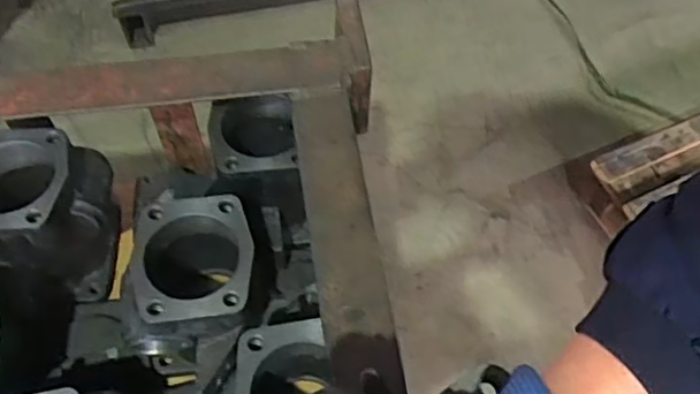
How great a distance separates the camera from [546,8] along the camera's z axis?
5.141 ft

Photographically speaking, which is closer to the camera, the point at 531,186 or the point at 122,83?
the point at 122,83

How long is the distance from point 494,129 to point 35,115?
100.0cm

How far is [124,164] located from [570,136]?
901mm

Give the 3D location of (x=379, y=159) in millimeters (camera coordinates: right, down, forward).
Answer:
(59, -75, 1399)

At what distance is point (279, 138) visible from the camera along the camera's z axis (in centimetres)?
67.5

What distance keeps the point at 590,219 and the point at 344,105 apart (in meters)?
0.818

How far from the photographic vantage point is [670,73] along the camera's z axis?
148.3 centimetres

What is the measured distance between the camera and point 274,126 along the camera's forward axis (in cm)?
66.3

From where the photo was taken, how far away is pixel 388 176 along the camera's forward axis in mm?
1372

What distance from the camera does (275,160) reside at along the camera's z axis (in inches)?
22.96

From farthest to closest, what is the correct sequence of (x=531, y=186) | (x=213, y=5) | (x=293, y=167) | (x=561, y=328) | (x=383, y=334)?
(x=213, y=5)
(x=531, y=186)
(x=561, y=328)
(x=293, y=167)
(x=383, y=334)

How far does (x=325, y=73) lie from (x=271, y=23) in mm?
1061

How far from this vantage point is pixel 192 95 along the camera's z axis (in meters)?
0.587

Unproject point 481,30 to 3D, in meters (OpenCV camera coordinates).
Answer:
(0.289, -0.365, 1.521)

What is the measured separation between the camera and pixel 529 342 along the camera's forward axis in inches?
46.91

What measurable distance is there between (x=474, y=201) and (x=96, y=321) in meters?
0.830

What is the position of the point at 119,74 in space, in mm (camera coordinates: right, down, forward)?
(-197, -105, 592)

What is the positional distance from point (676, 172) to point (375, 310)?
0.936 m

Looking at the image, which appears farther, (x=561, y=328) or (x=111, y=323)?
(x=561, y=328)

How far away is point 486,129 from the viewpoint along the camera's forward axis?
4.592 ft

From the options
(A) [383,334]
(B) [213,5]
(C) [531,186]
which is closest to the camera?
(A) [383,334]

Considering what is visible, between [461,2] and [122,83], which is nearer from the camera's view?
[122,83]
